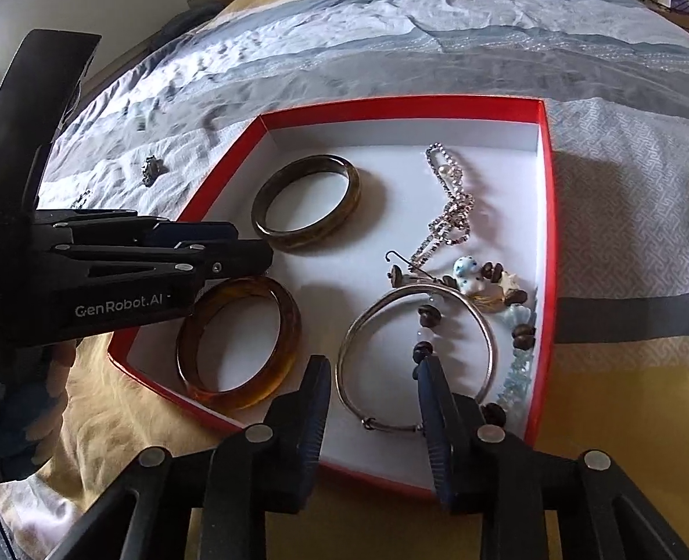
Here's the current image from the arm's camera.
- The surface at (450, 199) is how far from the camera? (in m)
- It's roughly 0.187 m from the lens.
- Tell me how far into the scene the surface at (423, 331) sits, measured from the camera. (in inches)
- Looks like 6.0 in.
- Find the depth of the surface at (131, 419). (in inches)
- 6.7 in or so.
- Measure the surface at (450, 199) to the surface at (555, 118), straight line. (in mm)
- Around 120 mm.
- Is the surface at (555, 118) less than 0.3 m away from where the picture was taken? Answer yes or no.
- yes
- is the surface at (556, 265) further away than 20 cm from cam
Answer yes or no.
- no
